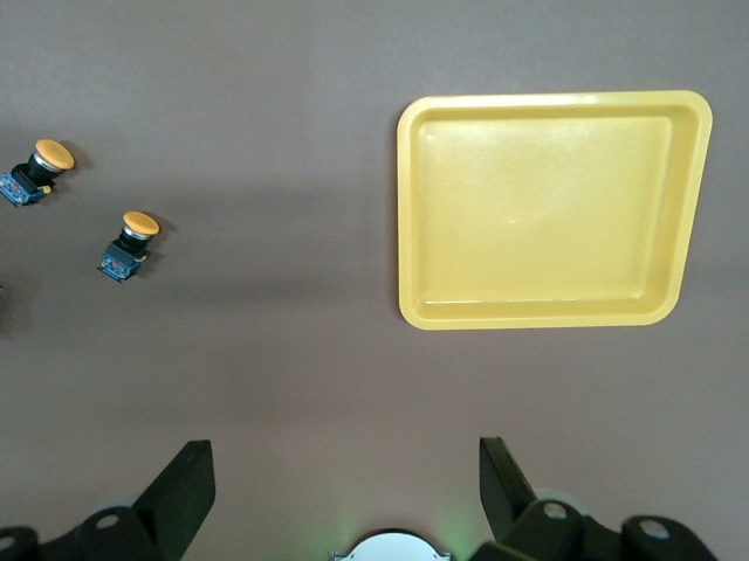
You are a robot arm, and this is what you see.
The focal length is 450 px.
The approach-axis offset between the TCP and the yellow tray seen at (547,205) is 376 mm.
To grasp the yellow tray, the jaws have to slide right.
In the camera picture, the vertical way to aim at the yellow tray is up.
